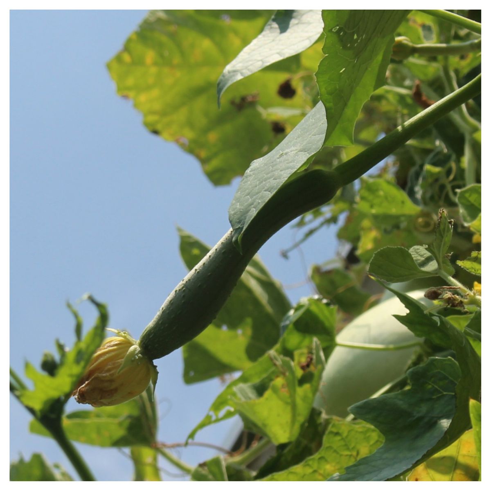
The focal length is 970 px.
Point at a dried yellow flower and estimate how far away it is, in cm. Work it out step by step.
Location: (115, 372)
Edge pixels: (77, 402), (140, 352)
Size in pixels = √((140 - 77)² + (402 - 352)²) = 80 px
Real size ≈ 5.1 cm
Distance from the camera = focal length · real size / size in pixels = 970 · 5.1 / 80 = 61.8 cm
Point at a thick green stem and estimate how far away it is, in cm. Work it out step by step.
Location: (405, 133)
Edge pixels: (341, 177), (480, 81)
Size in pixels = √((480 - 341)² + (177 - 81)²) = 169 px
Real size ≈ 10.4 cm
Distance from the camera = focal length · real size / size in pixels = 970 · 10.4 / 169 = 59.7 cm
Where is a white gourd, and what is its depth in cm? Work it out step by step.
Location: (365, 363)
Edge pixels: (325, 412), (422, 289)
Size in pixels = √((422 - 325)² + (412 - 289)²) = 157 px
Real size ≈ 15.7 cm
Distance from the camera = focal length · real size / size in pixels = 970 · 15.7 / 157 = 97.0 cm
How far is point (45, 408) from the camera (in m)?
0.984
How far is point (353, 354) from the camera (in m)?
0.990
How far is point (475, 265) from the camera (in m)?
0.691
